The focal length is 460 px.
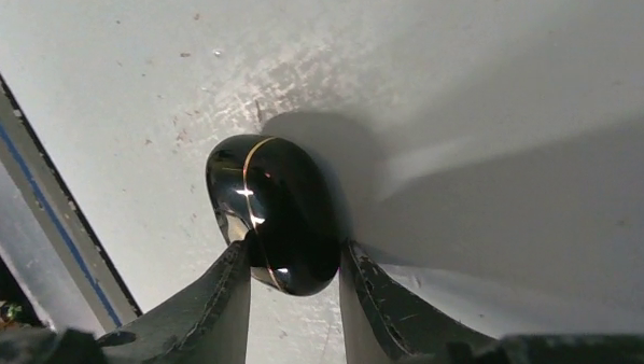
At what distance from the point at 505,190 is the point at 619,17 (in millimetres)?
40

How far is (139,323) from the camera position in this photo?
0.078 m

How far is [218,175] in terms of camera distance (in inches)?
5.59

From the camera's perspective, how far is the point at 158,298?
305 millimetres

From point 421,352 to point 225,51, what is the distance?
115 millimetres

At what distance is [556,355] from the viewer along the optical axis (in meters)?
0.034

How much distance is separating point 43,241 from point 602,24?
50.6 cm

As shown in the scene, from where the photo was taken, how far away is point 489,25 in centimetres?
9.3

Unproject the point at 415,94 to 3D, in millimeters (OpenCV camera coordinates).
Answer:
(22, -20, 110)

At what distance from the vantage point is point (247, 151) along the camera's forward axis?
137mm

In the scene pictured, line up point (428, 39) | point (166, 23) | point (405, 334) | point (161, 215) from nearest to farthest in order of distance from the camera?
1. point (405, 334)
2. point (428, 39)
3. point (166, 23)
4. point (161, 215)

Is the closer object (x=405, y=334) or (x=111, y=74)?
(x=405, y=334)

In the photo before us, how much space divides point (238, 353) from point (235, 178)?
0.166 ft

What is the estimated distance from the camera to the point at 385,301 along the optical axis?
9.4cm

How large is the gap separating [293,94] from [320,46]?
0.062ft

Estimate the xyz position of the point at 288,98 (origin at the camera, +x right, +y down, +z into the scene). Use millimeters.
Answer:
(-10, -25, 139)

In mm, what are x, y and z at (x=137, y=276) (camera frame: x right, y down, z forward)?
(-128, 65, 311)

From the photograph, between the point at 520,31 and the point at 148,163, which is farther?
the point at 148,163

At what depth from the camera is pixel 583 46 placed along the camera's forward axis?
8.5cm

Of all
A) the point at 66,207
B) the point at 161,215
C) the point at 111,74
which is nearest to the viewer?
the point at 111,74

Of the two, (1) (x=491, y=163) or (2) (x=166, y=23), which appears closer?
(1) (x=491, y=163)

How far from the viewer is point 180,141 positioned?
7.54 inches

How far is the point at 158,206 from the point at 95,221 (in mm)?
115
